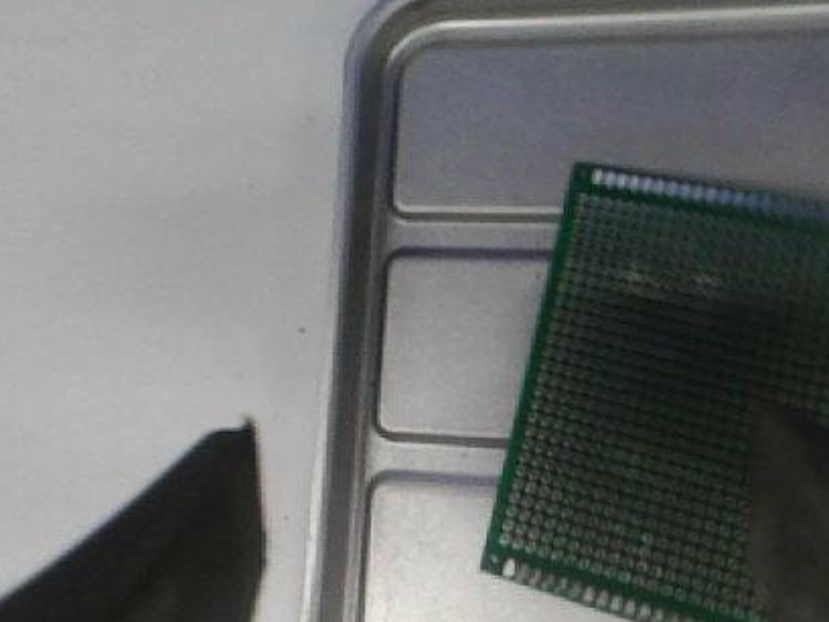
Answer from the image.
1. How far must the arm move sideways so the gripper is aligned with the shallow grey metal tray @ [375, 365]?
It's 2.6 centimeters left.
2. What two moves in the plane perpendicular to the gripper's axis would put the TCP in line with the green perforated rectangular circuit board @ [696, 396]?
Move 3.6 centimeters right and 2.7 centimeters down.
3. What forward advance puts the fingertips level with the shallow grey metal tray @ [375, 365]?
About 8.3 centimeters along the axis.
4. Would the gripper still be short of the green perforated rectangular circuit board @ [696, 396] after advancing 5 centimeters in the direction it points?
Yes
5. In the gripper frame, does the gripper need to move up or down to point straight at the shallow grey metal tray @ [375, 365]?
It's down in the gripper's frame.
